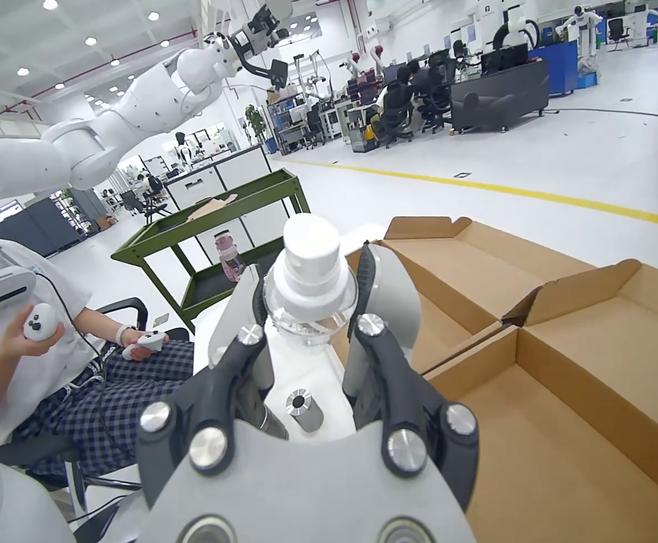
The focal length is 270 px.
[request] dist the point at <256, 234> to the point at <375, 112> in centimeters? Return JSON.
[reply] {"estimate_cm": 333.4}
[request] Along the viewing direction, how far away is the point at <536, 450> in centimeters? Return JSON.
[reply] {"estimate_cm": 27.1}
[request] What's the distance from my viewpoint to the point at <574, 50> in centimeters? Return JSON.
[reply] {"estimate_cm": 273.0}
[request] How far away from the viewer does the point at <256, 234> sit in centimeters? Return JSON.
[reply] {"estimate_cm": 215.3}
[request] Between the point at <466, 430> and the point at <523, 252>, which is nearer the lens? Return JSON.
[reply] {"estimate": "point at <466, 430>"}
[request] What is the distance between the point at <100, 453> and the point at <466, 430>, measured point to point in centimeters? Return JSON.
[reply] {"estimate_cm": 78.3}
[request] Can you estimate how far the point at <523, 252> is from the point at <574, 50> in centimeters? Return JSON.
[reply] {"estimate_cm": 413.4}
